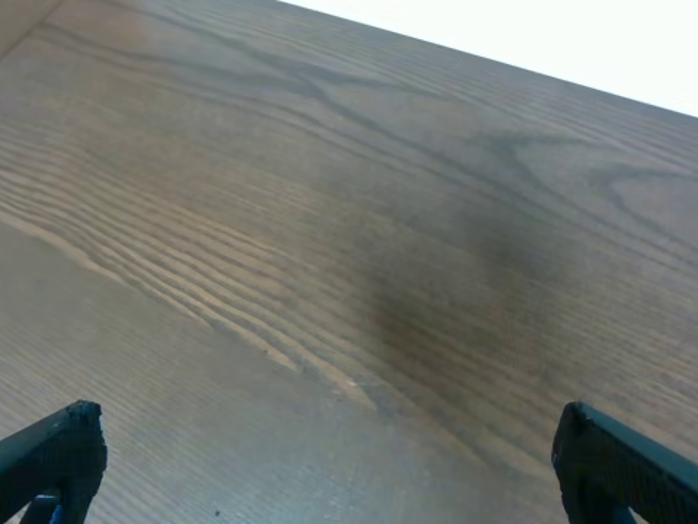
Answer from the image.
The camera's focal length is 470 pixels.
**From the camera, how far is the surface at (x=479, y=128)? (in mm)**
427 mm.

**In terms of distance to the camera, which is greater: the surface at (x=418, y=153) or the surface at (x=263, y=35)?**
The surface at (x=263, y=35).

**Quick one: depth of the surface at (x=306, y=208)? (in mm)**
395 mm.

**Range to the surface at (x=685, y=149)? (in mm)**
412 mm.

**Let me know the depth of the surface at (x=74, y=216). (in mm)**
397 mm.

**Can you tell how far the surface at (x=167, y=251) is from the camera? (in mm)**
380 mm.

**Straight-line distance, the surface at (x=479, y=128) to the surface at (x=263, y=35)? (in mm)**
245 mm.

